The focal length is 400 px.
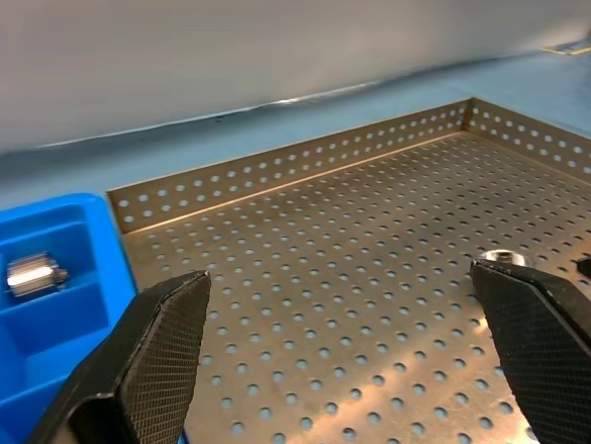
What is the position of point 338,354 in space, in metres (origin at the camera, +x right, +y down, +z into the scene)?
(0.029, 0.087, 0.263)

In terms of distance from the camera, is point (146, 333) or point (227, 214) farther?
point (227, 214)

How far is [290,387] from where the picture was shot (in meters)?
0.245

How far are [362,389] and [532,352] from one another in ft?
0.597

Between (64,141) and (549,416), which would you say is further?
(64,141)

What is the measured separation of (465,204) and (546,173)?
12.0 centimetres

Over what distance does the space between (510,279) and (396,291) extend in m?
0.227

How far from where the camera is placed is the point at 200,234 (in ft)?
1.206

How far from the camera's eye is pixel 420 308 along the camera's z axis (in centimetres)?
29.1

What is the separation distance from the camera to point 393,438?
0.218 metres

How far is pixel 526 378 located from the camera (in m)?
0.080

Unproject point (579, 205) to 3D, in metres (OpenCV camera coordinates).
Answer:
(0.283, -0.016, 0.393)

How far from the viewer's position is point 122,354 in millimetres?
66

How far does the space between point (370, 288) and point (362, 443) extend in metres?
0.118

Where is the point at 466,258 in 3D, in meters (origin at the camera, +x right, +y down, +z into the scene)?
(0.144, 0.031, 0.335)

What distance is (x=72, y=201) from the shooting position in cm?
28.9

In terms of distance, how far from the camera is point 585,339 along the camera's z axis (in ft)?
0.211

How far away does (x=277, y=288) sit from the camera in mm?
314

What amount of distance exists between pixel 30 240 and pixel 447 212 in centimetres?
35.0

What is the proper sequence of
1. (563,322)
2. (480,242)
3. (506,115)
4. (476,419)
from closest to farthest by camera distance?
(563,322), (476,419), (480,242), (506,115)

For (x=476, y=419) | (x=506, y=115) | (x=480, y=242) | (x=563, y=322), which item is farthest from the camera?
(x=506, y=115)

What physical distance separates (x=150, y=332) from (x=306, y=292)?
0.245m

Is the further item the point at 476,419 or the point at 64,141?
the point at 64,141
